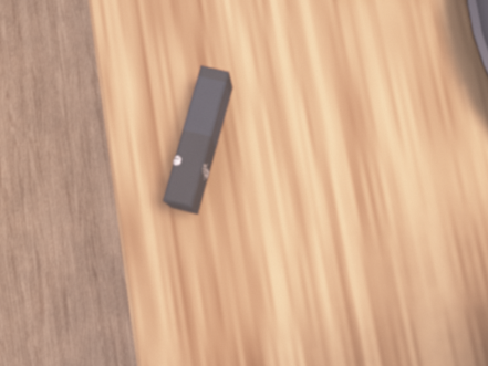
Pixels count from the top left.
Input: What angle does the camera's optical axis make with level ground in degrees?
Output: approx. 78 degrees
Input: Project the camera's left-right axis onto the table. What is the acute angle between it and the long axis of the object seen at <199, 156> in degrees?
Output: approx. 75 degrees
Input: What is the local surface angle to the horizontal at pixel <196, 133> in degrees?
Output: approx. 0 degrees
